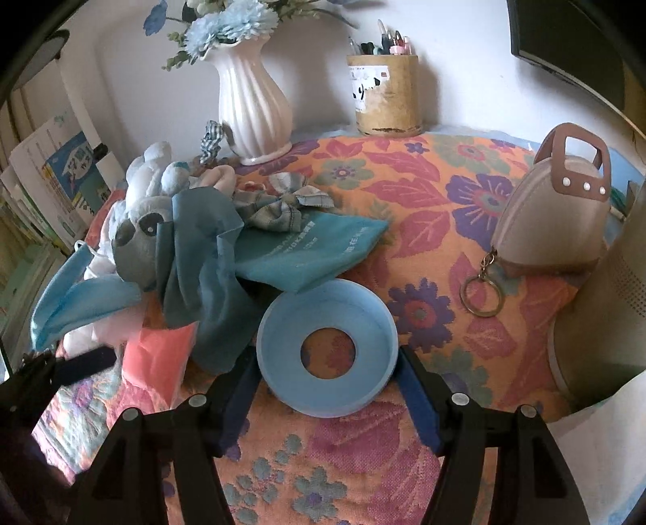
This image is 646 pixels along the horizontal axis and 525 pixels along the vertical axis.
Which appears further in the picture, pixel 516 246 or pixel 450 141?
pixel 450 141

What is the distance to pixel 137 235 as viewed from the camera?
0.131 m

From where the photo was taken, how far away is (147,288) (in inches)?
5.68

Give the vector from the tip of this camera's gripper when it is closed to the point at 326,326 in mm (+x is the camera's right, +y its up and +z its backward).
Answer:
(-1, 14, -7)

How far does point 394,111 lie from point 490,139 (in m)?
0.154

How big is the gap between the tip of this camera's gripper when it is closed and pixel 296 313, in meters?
0.027

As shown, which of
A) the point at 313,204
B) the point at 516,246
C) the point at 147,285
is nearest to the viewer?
the point at 516,246

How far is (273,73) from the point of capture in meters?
0.267

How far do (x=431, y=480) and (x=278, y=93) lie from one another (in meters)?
0.363

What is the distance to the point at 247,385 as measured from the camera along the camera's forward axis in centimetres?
9.5

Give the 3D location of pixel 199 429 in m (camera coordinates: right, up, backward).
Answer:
(-0.039, -0.045, -0.061)

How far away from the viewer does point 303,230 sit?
180mm

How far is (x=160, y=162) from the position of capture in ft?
0.486

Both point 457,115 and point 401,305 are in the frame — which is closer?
point 401,305

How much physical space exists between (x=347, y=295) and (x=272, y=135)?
0.230 meters

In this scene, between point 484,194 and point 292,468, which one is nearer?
point 292,468

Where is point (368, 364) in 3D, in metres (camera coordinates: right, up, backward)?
(0.021, -0.039, -0.117)

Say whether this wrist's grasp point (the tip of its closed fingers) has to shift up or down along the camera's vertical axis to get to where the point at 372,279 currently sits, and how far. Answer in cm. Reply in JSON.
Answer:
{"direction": "up", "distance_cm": 3.9}

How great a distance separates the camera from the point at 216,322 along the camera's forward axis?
0.130m

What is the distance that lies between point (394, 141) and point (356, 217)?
0.166m

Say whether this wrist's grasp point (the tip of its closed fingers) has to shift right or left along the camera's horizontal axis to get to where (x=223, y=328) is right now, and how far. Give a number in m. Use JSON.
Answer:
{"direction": "left", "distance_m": 0.059}

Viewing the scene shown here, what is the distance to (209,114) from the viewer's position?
30.2 centimetres

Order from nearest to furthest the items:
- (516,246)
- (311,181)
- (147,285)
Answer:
(516,246), (147,285), (311,181)

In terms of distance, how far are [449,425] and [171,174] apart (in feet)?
0.701

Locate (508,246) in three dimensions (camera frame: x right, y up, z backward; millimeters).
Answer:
(109, 23, -118)

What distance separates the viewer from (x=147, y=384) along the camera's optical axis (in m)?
0.107

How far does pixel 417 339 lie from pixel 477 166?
0.219 metres
